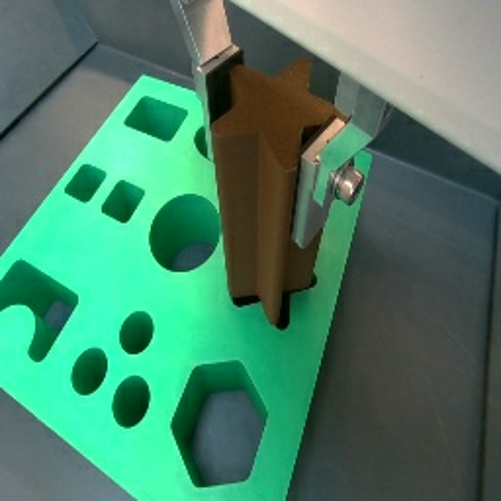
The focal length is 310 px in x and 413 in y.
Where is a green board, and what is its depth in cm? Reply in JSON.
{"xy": [118, 351], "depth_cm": 18.2}
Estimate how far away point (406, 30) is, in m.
0.063
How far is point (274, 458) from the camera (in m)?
0.154
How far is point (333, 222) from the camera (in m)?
0.215
